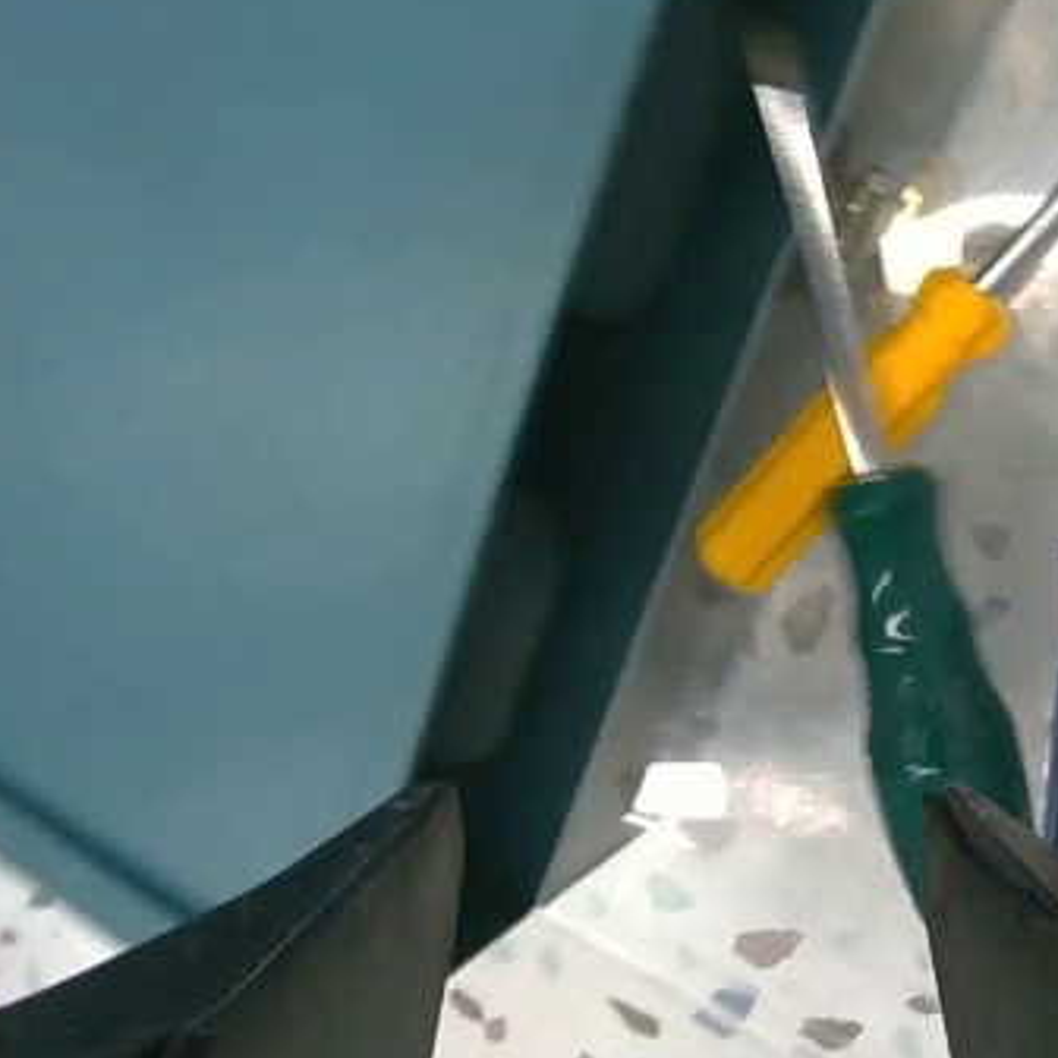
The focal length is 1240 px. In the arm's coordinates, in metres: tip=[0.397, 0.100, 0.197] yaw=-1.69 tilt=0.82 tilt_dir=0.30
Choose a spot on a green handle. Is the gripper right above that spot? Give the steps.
Green handle: pixel (939, 728)
Where the gripper would land: (863, 696)
Offset right in the picture ≈ 0.014 m
Offset up in the picture ≈ -0.004 m
Picture right, in the arm's axes = (cos(yaw), sin(yaw)) = (cos(-1.69), sin(-1.69)) = (-0.119, -0.993)
Picture up, in the arm's axes = (-sin(yaw), cos(yaw)) = (0.993, -0.119)
Move = offset right × picture right + offset up × picture up = 0.014 × (-0.119, -0.993) + (-0.004) × (0.993, -0.119) = (-0.006, -0.013) m
Target = tip + move = (0.397, 0.100) + (-0.006, -0.013) = (0.391, 0.087) m
Distance to move = √((-0.006)² + (-0.013)²) = 0.014 m
Lined up (within 0.02 m)? 0.014 < 0.02, so yes
